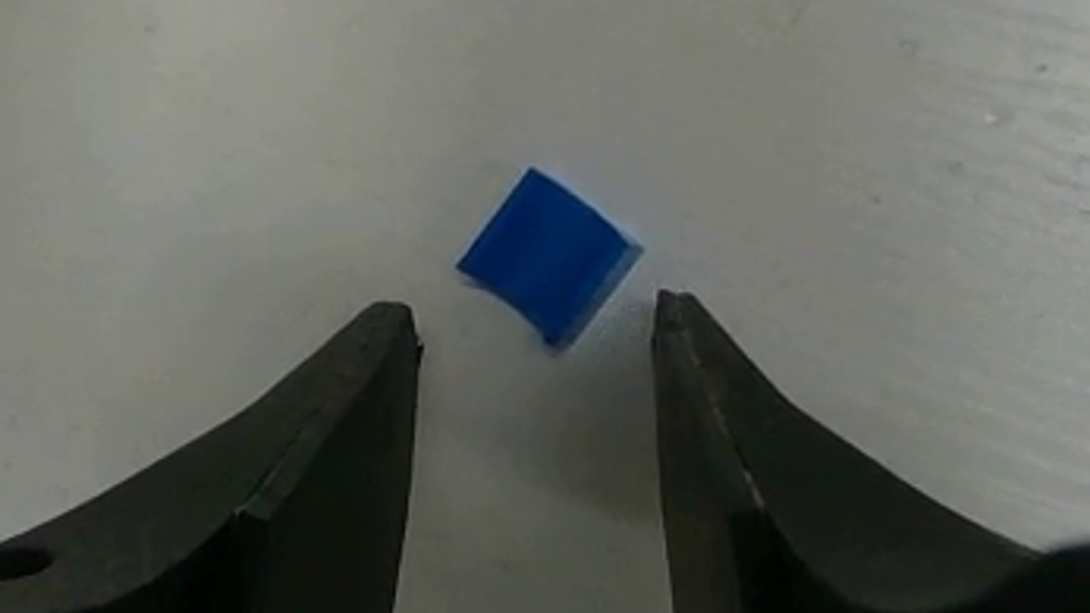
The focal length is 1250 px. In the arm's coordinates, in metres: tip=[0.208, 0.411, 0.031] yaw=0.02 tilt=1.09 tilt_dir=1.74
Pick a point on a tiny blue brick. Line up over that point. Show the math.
Tiny blue brick: at (548, 253)
Going straight down, the gripper lands at: (549, 329)
Gap right in the picture ≈ 0.000 m
Gap up in the picture ≈ 0.010 m
Picture right, in the arm's axes = (cos(yaw), sin(yaw)) = (cos(0.02), sin(0.02)) = (1.000, 0.020)
Picture up, in the arm's axes = (-sin(yaw), cos(yaw)) = (-0.020, 1.000)
Move = gap right * picture right + gap up * picture up = 0.000 * (1.000, 0.020) + 0.010 * (-0.020, 1.000) = (0.000, 0.010) m
New position = tip + move = (0.208, 0.411) + (0.000, 0.010) = (0.208, 0.421) m
Distance to move = sqrt(0.000^2 + 0.010^2) = 0.010 m
Lined up already (within 0.02 m)? 0.010 < 0.02, so yes
